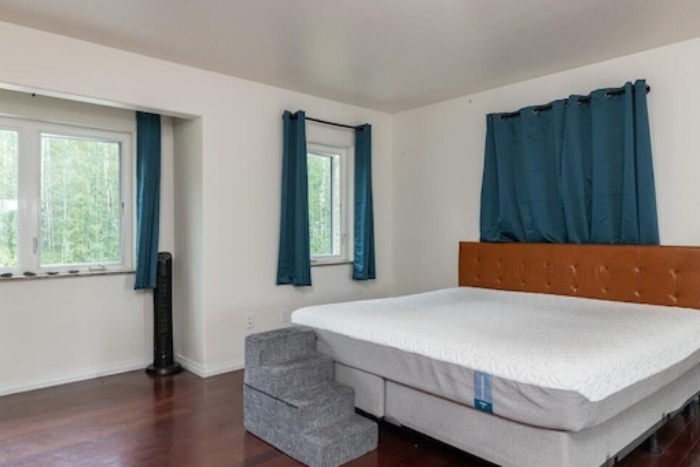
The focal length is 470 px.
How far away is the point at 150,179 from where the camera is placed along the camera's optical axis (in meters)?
3.97

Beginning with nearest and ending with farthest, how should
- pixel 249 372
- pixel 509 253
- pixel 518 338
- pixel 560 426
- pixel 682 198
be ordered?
1. pixel 560 426
2. pixel 518 338
3. pixel 249 372
4. pixel 682 198
5. pixel 509 253

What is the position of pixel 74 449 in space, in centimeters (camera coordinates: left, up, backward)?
(150, -118, -247)

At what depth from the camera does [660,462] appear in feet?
7.92

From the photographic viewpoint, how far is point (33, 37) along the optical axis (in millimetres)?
3057

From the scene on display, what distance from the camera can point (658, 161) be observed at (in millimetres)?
3526

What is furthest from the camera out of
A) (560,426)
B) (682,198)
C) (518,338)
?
(682,198)

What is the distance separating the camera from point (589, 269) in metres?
3.66

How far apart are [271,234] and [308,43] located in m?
1.71

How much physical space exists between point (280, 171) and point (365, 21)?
1743 mm

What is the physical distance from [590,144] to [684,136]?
1.87ft

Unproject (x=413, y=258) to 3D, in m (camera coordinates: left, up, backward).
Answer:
(-0.69, -0.28, -5.16)

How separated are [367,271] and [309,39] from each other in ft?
8.04

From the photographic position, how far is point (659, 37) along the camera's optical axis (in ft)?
11.0

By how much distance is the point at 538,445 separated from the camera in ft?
6.40

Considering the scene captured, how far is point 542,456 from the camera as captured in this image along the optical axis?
1.94 metres

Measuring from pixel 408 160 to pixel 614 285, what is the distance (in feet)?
8.00

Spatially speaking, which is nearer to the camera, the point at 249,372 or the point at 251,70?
the point at 249,372

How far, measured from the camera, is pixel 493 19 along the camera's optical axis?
302 centimetres

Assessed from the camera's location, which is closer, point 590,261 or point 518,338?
point 518,338

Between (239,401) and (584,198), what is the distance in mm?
3015

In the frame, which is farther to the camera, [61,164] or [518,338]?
[61,164]

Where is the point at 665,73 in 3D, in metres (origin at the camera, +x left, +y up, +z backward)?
(-2.22, 1.12, -3.50)
